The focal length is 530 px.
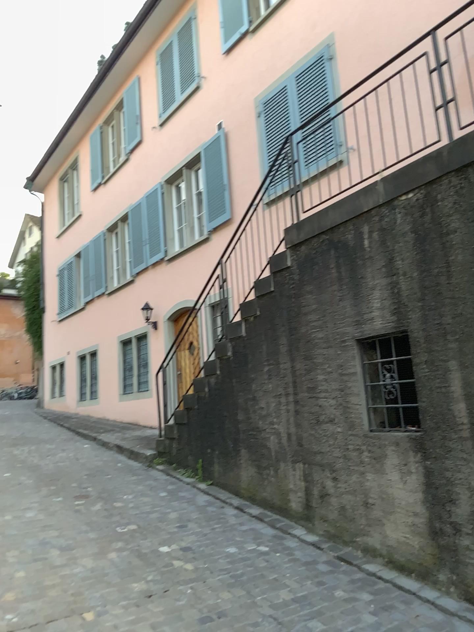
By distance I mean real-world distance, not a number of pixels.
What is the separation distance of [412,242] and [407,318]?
1.80 ft

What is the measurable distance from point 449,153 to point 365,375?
70.3 inches

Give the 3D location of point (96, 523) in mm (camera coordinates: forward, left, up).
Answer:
(4719, 1270, -1875)

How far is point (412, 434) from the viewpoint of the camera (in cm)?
370

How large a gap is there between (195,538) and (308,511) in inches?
40.1

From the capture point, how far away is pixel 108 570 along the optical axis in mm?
3689

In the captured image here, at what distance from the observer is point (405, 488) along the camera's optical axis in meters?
3.75

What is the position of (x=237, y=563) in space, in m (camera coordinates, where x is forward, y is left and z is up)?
(3.88, 0.01, -1.83)

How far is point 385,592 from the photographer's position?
11.4ft

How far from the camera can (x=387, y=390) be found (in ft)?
13.5

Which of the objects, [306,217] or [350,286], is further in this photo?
[306,217]

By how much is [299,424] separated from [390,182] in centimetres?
223

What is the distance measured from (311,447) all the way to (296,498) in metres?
0.54

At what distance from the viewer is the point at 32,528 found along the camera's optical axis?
457 cm

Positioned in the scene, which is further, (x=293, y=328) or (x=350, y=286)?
(x=293, y=328)

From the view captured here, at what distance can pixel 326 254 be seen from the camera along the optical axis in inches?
179

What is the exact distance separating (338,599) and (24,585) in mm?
2032

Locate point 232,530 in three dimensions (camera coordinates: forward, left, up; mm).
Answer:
(4566, 51, -1878)

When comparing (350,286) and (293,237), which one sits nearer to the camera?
(350,286)

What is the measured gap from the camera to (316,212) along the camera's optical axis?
470 cm

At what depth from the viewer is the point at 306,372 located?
4.72m
